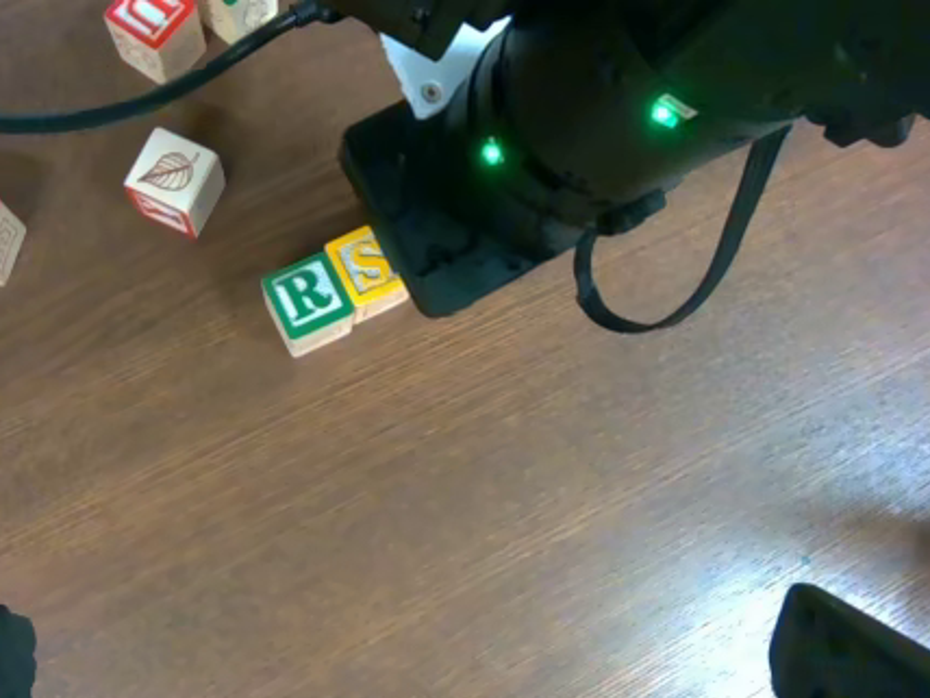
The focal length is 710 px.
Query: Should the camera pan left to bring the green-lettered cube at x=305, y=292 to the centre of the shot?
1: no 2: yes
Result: 2
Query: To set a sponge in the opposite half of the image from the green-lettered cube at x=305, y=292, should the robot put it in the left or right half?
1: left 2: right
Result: 2
